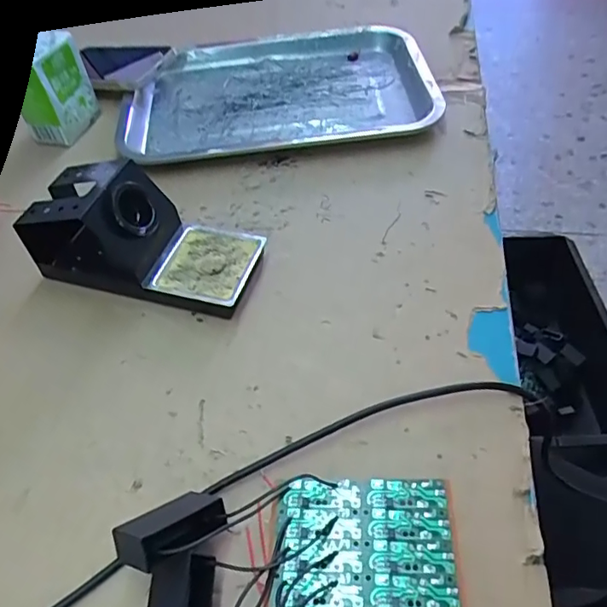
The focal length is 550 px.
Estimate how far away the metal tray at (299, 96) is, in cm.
55.8
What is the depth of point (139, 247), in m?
0.361
